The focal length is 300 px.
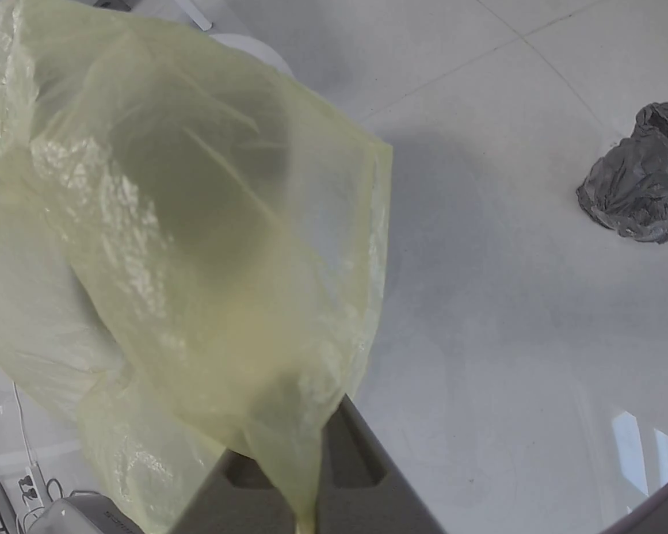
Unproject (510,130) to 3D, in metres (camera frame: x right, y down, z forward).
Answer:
(0.222, -0.159, 0.316)

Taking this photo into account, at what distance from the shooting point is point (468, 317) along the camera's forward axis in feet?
1.044

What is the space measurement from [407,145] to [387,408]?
316 millimetres

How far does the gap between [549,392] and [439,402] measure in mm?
122

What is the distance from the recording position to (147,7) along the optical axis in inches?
25.69

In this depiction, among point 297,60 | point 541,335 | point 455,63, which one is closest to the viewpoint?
point 541,335

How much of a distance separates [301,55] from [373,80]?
0.146 meters

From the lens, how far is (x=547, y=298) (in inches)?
11.54

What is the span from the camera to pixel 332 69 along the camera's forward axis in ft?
1.310

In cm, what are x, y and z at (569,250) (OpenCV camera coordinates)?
(26.3, -1.0, 28.8)

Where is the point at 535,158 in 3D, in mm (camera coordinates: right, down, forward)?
(244, -119, 305)

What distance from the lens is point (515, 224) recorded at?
310mm

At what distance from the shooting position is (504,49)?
321 mm

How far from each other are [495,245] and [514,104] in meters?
0.184

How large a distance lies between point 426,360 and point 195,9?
77.3cm

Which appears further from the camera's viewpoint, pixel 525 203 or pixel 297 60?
pixel 297 60

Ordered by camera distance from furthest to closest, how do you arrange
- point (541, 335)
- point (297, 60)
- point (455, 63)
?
point (297, 60) → point (455, 63) → point (541, 335)

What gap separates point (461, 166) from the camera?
333 mm

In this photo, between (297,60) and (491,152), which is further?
(297,60)

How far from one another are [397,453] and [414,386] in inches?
3.27

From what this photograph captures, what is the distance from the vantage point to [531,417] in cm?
28.4

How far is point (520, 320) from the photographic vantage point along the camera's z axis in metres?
0.301

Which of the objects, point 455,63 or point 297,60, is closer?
point 455,63
